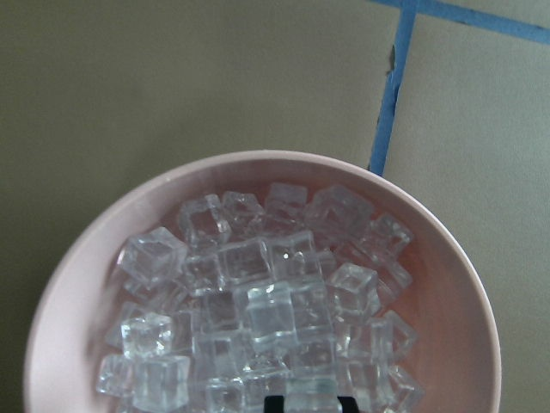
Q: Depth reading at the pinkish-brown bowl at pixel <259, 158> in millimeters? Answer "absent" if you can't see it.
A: 158
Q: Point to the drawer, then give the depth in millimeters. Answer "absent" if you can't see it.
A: absent
